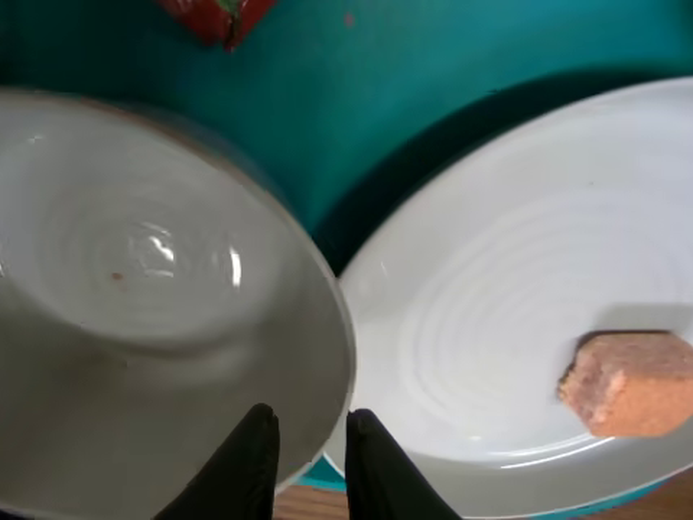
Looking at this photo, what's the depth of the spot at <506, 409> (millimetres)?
197 mm
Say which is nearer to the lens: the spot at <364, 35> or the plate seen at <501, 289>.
the spot at <364, 35>
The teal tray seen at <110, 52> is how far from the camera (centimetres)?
10.6 cm
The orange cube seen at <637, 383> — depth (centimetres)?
16.3 cm
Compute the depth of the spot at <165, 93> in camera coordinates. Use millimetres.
112 mm
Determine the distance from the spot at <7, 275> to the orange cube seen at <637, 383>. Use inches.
7.8 in
